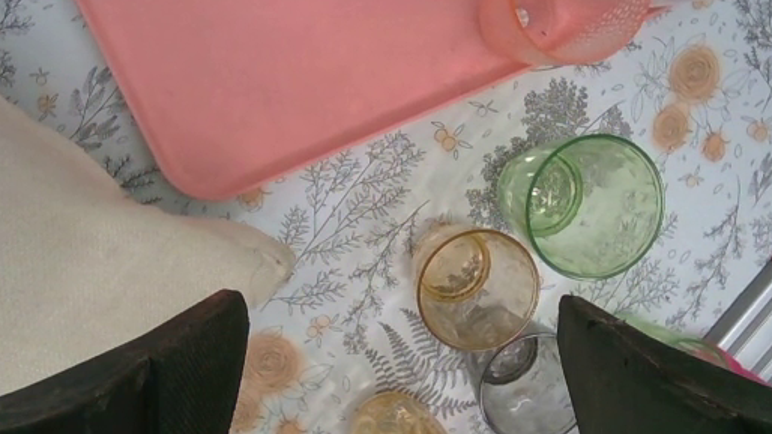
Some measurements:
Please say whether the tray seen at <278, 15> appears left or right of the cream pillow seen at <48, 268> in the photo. right
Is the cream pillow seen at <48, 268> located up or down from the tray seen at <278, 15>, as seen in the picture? down
